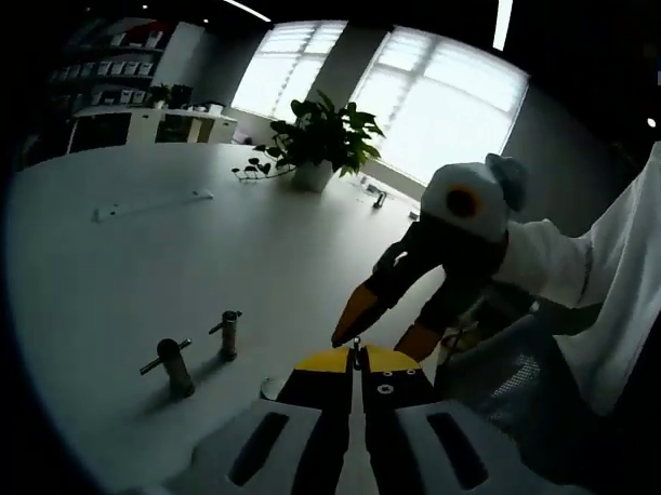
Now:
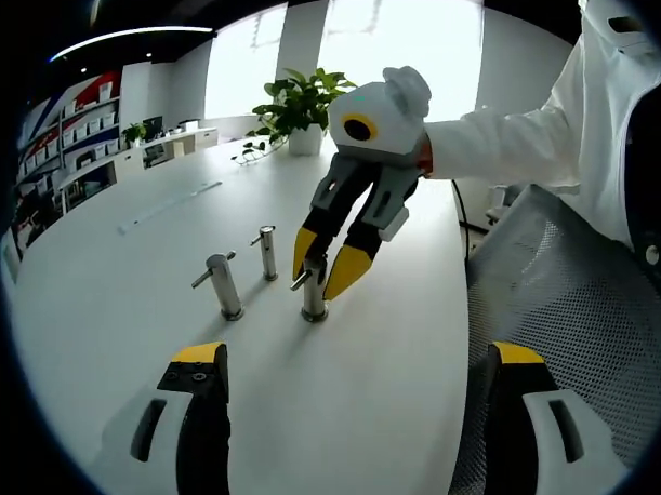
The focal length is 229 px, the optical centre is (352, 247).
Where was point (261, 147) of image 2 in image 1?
[265, 169]
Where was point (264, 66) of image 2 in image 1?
[302, 77]
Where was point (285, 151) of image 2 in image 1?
[288, 180]
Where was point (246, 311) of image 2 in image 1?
[196, 389]
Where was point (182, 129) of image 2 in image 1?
[206, 108]
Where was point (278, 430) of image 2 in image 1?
out of view
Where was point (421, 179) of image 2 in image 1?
hidden
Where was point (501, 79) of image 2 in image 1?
[523, 157]
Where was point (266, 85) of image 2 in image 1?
[294, 102]
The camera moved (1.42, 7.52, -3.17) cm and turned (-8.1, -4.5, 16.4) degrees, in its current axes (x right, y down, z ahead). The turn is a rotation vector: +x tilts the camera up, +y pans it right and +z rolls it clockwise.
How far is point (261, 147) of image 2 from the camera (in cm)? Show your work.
Same point in image 1: (265, 169)
Lens distortion: too large to triangulate
Depth by eye ≈ 63.8 cm
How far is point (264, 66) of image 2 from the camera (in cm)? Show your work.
Same point in image 1: (302, 77)
Lens distortion: too large to triangulate
Depth by eye ≈ 225.8 cm
